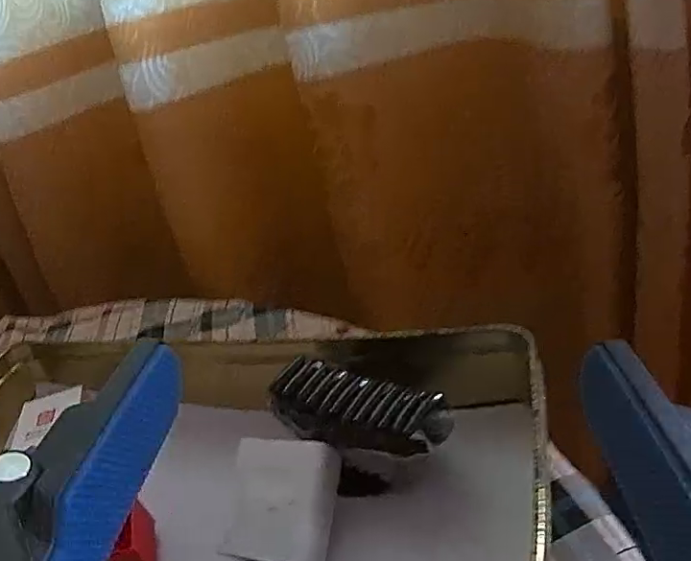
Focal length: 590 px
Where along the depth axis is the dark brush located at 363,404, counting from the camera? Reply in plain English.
Its depth is about 21.0 cm.
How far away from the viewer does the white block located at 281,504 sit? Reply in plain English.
About 19.8 cm from the camera.
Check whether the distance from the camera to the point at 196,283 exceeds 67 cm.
No
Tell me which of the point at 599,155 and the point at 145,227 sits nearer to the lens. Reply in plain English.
Closer: the point at 599,155
